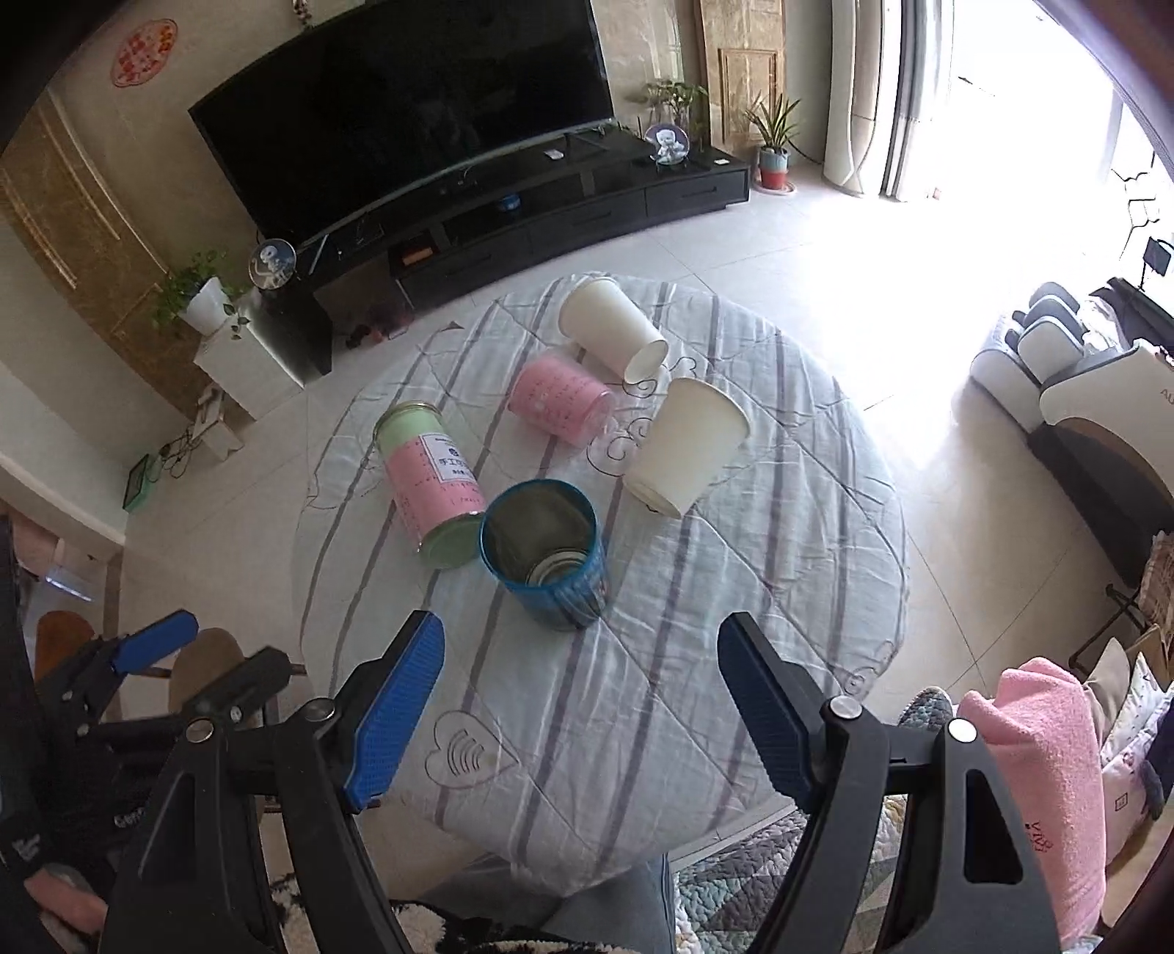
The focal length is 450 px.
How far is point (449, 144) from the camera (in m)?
1.26
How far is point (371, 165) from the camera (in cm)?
119.7
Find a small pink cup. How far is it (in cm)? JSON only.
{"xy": [556, 395], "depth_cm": 35.4}
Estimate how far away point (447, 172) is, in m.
1.36
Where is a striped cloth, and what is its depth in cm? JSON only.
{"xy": [580, 756], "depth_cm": 28.2}
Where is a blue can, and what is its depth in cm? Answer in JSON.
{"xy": [540, 531], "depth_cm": 26.3}
